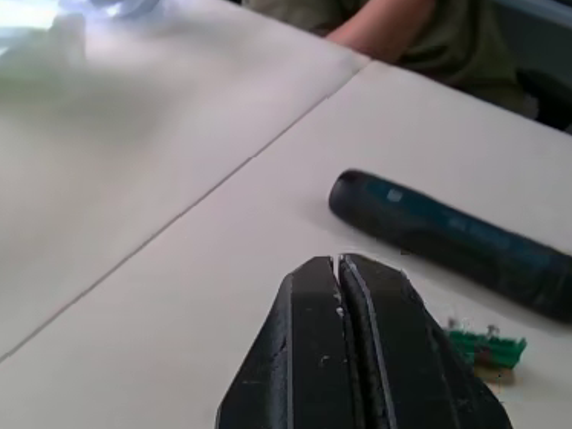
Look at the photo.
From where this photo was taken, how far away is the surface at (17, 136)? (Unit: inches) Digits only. 16
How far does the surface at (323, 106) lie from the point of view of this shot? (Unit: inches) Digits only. 21
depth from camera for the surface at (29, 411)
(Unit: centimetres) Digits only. 24
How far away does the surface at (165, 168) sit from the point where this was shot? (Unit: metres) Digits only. 0.41
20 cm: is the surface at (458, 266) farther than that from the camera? yep
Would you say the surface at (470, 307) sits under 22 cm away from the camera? nope
